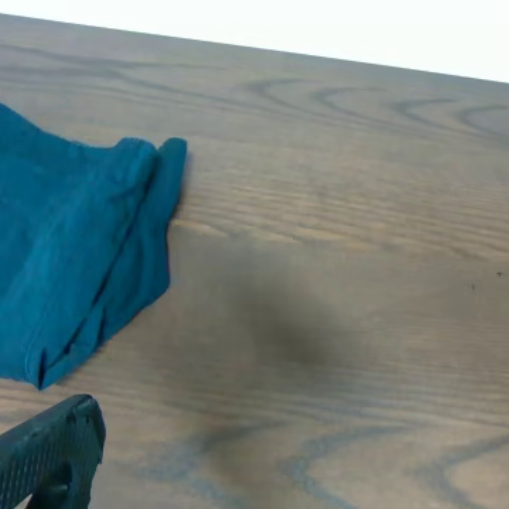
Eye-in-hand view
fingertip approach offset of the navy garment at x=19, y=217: 31.7 cm.
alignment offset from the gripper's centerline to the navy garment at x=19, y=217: Left by 27.4 cm; down by 7.9 cm.
